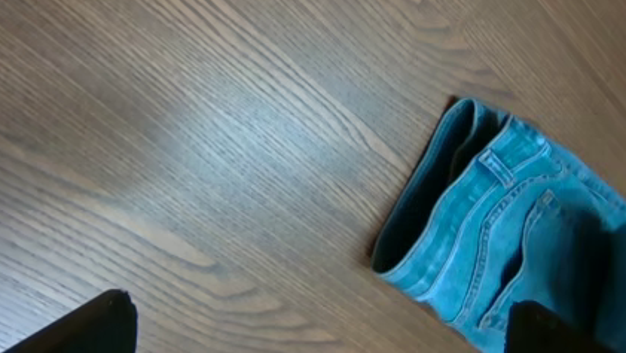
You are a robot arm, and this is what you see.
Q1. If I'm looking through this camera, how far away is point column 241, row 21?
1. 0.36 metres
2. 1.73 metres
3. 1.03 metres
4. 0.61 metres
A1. 1.

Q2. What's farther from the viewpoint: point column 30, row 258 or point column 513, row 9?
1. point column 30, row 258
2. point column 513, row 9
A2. 2.

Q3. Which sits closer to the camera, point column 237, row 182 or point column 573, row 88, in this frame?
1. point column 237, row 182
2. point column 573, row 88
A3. 1.

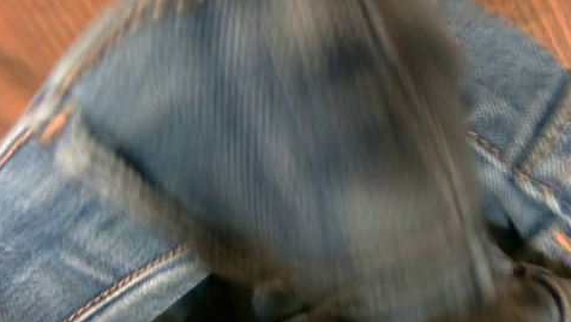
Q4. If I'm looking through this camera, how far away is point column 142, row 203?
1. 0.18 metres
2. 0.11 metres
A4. 2.

